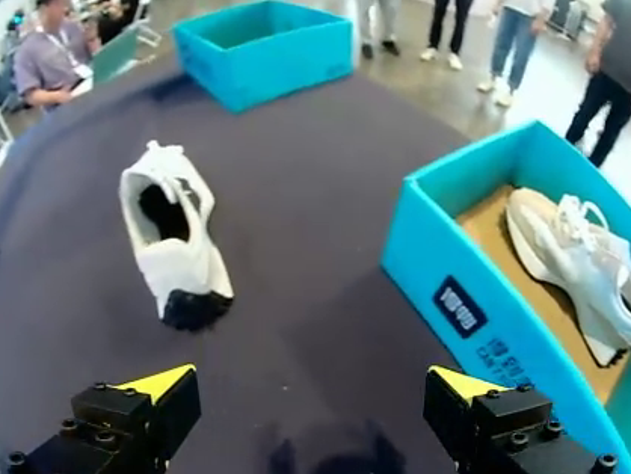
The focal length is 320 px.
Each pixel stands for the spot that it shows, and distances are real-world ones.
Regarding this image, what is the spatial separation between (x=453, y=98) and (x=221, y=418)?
8.353 ft

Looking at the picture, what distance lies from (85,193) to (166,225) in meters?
0.258

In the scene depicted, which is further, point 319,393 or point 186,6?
point 186,6

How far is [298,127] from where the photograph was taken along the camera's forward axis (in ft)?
1.791

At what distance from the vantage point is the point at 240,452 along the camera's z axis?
0.255 meters

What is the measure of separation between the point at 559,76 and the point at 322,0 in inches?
132.32

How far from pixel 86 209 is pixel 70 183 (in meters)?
0.120

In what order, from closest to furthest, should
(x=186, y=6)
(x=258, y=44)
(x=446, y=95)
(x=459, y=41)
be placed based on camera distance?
(x=258, y=44)
(x=446, y=95)
(x=459, y=41)
(x=186, y=6)

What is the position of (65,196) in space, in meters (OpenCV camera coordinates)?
(-0.479, -0.086, 0.469)

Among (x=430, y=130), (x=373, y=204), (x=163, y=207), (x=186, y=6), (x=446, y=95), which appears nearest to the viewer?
(x=163, y=207)

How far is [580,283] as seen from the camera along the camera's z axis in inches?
11.40

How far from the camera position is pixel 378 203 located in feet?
1.440

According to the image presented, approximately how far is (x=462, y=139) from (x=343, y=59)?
315 mm

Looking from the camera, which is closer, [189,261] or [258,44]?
[189,261]

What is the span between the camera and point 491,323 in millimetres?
235

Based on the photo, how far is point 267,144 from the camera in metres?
0.518

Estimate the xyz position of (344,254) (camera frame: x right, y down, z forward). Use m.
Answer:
(0.036, 0.021, 0.390)

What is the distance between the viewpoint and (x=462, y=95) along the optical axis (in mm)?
2192

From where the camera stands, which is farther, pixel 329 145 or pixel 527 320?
pixel 329 145

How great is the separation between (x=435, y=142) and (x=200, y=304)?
1.531 ft

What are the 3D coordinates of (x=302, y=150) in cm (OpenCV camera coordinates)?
(-2.1, -14.2, 50.7)

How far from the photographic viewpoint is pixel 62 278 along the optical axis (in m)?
0.367

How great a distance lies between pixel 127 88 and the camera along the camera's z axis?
0.714 metres
